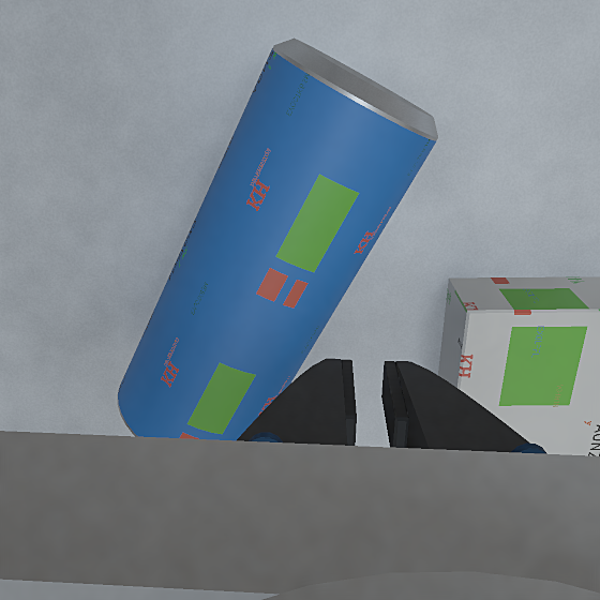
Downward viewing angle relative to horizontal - 64°
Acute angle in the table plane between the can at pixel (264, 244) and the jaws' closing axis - 64°
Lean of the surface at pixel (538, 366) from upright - 90°
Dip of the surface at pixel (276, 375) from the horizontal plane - 39°
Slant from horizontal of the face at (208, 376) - 7°
